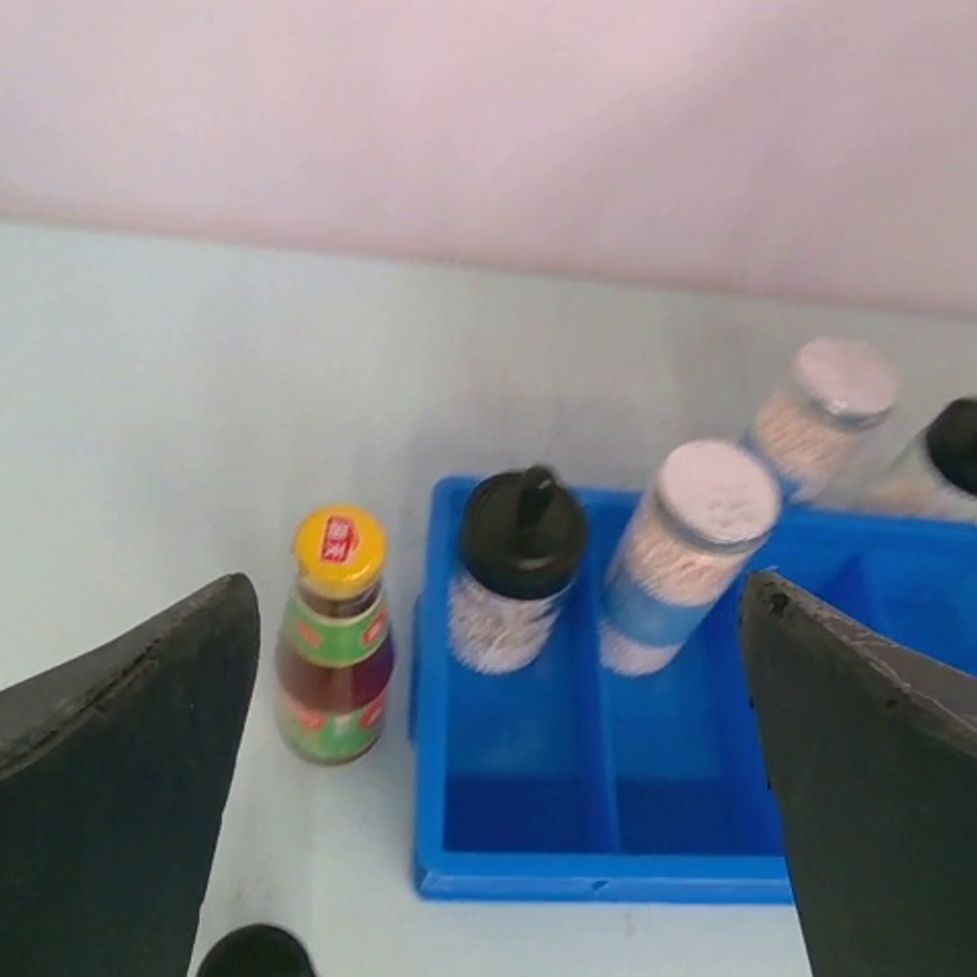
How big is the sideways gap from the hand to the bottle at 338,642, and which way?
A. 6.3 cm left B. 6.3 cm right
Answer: A
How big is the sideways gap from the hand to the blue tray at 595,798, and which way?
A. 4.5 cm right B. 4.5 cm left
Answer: A
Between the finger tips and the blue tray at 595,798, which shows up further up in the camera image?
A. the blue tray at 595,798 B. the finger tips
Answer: B
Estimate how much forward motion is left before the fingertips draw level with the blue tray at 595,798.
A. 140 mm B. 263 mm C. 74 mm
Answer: C
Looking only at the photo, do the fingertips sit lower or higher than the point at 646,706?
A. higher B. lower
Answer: A
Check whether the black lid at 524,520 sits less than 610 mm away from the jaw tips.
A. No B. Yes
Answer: B
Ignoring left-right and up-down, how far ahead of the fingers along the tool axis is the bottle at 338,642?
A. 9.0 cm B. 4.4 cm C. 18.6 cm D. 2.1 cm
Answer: A
